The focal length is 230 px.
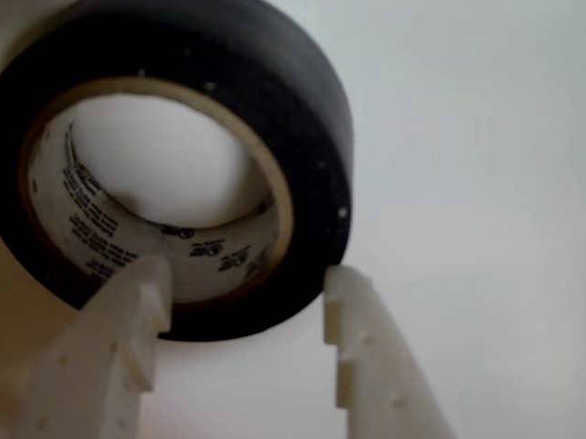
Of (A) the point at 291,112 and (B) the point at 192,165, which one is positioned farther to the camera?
(B) the point at 192,165

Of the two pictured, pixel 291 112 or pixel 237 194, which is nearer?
pixel 291 112

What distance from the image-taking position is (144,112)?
0.107m

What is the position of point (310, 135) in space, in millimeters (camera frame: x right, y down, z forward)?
(6, -29, 79)

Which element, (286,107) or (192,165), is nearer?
(286,107)

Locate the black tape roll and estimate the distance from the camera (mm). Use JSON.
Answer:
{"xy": [315, 136], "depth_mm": 79}

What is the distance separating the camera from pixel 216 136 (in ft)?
0.369

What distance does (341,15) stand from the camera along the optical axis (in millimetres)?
98

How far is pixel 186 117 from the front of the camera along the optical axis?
0.109m

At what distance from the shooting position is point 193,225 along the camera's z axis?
134mm

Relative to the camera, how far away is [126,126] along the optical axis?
110 millimetres

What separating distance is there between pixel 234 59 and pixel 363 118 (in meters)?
0.069

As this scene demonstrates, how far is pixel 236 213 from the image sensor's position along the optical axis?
13.1 cm

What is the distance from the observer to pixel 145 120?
109mm

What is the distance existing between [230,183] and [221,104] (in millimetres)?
54

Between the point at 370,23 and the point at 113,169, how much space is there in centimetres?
14.5

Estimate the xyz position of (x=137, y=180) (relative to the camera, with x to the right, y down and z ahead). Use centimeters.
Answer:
(-8.5, -2.1, 12.2)
